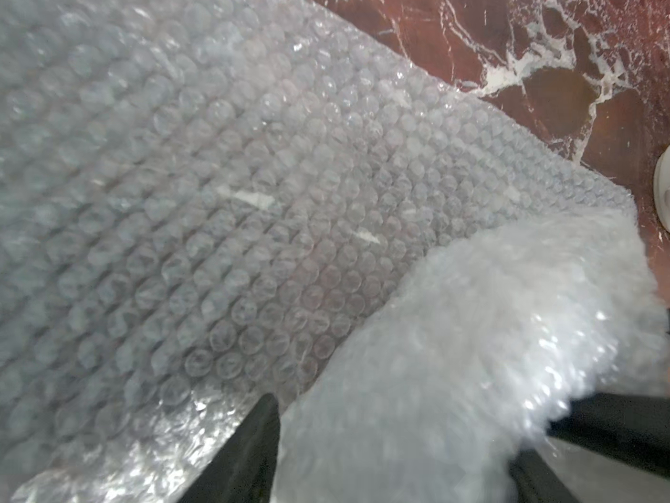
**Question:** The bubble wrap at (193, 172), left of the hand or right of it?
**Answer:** Left

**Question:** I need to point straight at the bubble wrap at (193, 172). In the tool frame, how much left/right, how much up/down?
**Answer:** Left by 6.6 cm and up by 5.0 cm

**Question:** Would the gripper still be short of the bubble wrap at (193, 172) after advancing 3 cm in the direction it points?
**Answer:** Yes

